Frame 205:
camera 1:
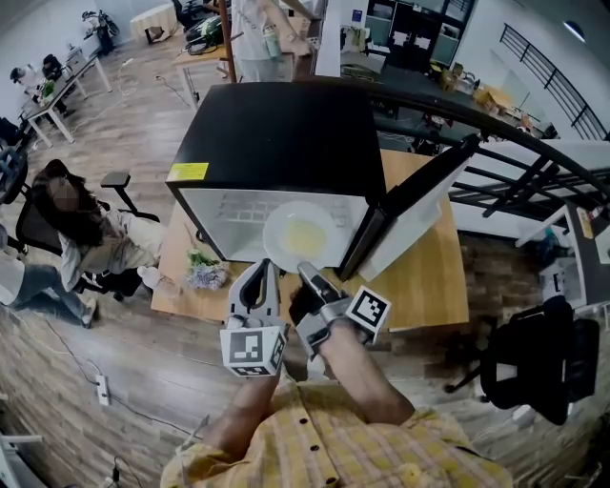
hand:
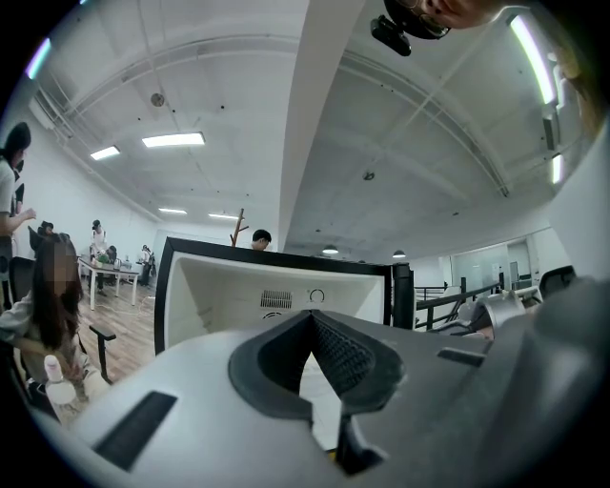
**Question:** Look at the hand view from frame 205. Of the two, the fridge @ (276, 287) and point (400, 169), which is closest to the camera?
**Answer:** The fridge @ (276, 287).

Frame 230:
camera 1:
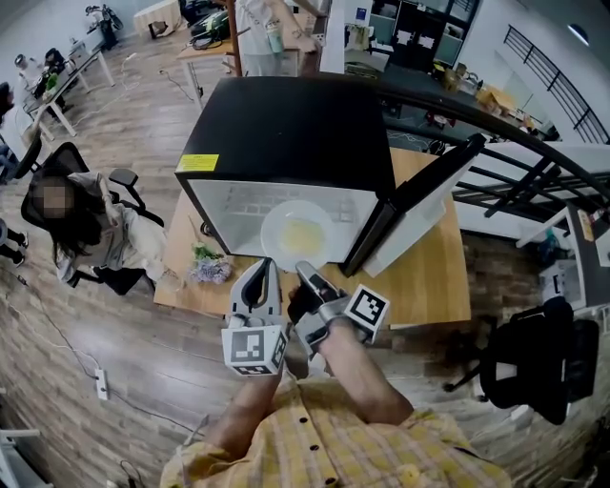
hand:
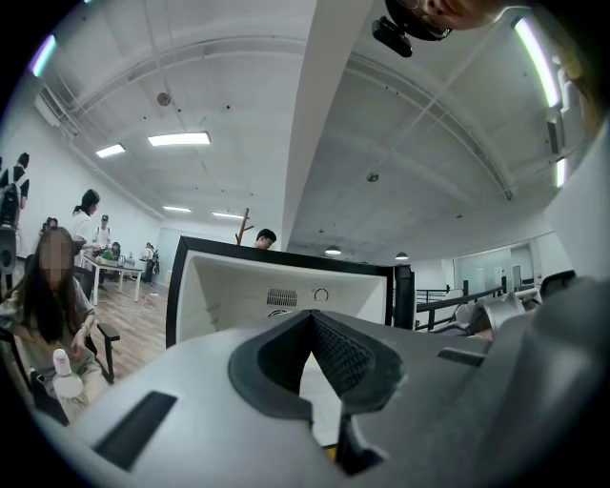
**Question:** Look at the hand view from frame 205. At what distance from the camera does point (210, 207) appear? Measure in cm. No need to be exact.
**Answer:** 463 centimetres.

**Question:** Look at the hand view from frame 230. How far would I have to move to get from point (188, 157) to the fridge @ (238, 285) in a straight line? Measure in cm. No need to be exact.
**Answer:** 404 centimetres.

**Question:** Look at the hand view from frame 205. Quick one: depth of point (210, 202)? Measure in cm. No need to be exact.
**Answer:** 441 centimetres.

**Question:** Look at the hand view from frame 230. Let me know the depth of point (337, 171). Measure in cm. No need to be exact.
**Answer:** 283 centimetres.

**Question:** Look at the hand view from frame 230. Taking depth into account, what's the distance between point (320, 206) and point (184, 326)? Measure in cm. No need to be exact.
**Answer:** 418 centimetres.

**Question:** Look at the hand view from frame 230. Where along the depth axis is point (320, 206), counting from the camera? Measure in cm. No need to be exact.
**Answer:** 413 centimetres.

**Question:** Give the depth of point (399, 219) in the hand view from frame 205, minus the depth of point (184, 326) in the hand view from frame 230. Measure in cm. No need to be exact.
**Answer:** 421 centimetres.

